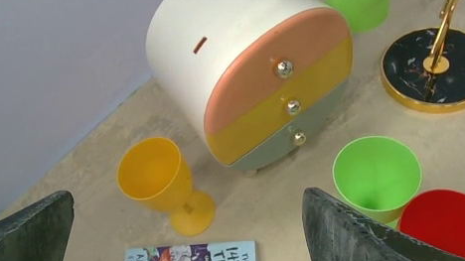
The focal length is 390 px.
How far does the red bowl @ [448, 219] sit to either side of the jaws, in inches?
9.6in right, roughly.
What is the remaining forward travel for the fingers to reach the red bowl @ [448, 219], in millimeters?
Roughly 105mm.
